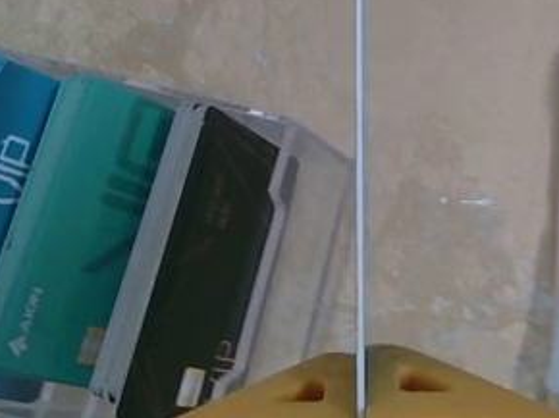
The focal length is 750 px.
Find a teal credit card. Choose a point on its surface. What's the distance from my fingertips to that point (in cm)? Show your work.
Where the fingertips would meet: pixel (357, 380), depth: about 9.4 cm
Teal credit card: pixel (47, 305), depth: about 21.1 cm
Ahead = object depth - fingertip depth = 21.1 - 9.4 = 11.7 cm
Right of the fingertips: about -8.7 cm
Down from the fingertips: about 2.2 cm
Straight-line distance = sqrt(ahead^2 + right^2 + down^2) = sqrt(11.7^2 + (-8.7)^2 + 2.2^2) = 14.7 cm
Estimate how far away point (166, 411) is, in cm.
21.1
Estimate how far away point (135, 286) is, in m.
0.21
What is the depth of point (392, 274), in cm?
25.7
